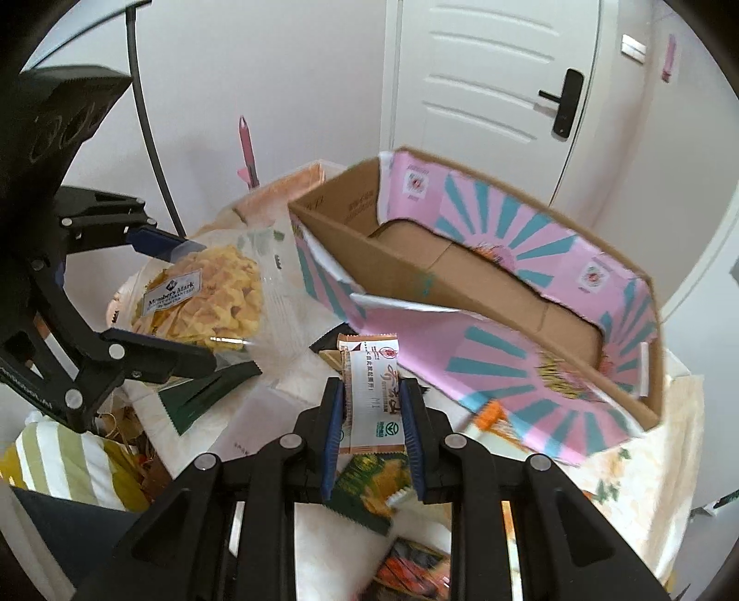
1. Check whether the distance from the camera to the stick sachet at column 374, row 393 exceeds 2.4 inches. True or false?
True
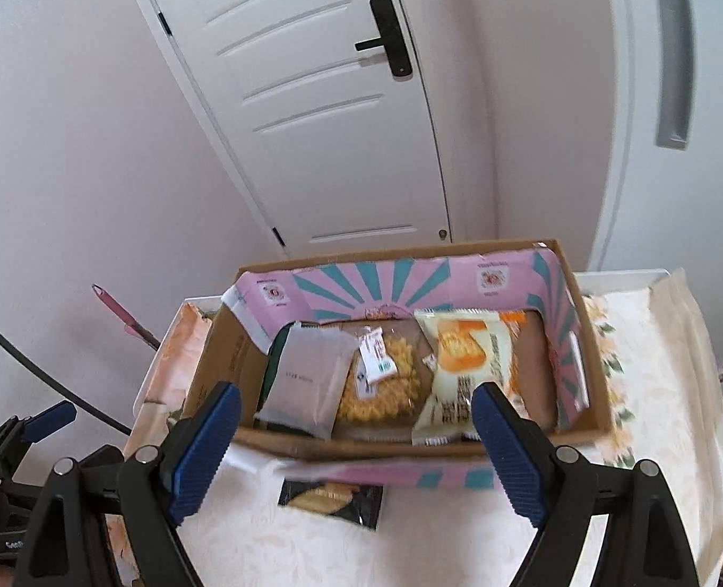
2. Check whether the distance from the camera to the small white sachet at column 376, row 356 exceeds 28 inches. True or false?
False
